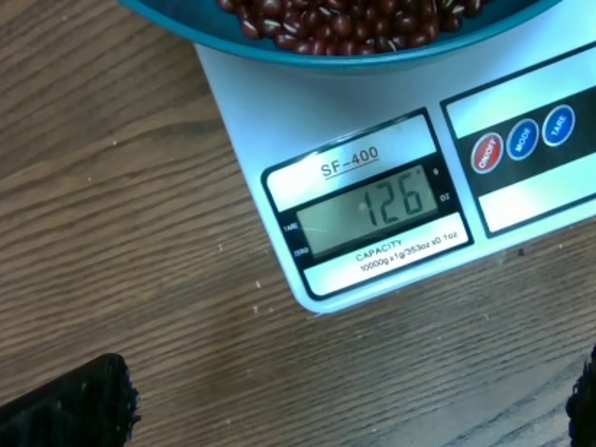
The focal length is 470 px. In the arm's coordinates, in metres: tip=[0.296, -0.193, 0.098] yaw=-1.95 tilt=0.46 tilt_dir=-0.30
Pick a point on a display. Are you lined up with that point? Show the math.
Display: pixel (395, 200)
Spot straight below the gripper: (370, 302)
Gap right in the image ≈ 0.009 m
Gap up in the image ≈ 0.040 m
Image right, in the arm's axes = (cos(yaw), sin(yaw)) = (cos(-1.95), sin(-1.95)) = (-0.370, -0.929)
Image up, in the arm's axes = (-sin(yaw), cos(yaw)) = (0.929, -0.370)
Move = gap right · image right + gap up · image up = 0.009 · (-0.370, -0.929) + 0.040 · (0.929, -0.370) = (0.034, -0.023) m
New position = tip + move = (0.296, -0.193) + (0.034, -0.023) = (0.330, -0.216) m
Distance to move = √(0.034² + (-0.023)²) = 0.041 m
Lined up (within 0.02 m)? 0.041 ≥ 0.02, so no
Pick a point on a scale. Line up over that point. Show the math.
Scale: pixel (421, 164)
Spot straight below the gripper: (370, 302)
Gap right in the image ≈ 0.019 m
Gap up in the image ≈ 0.054 m
Image right, in the arm's axes = (cos(yaw), sin(yaw)) = (cos(-1.95), sin(-1.95)) = (-0.370, -0.929)
Image up, in the arm's axes = (-sin(yaw), cos(yaw)) = (0.929, -0.370)
Move = gap right · image right + gap up · image up = 0.019 · (-0.370, -0.929) + 0.054 · (0.929, -0.370) = (0.043, -0.038) m
New position = tip + move = (0.296, -0.193) + (0.043, -0.038) = (0.339, -0.231) m
Distance to move = √(0.043² + (-0.038)²) = 0.057 m
Lined up before the move (within 0.02 m)? 0.057 ≥ 0.02, so no
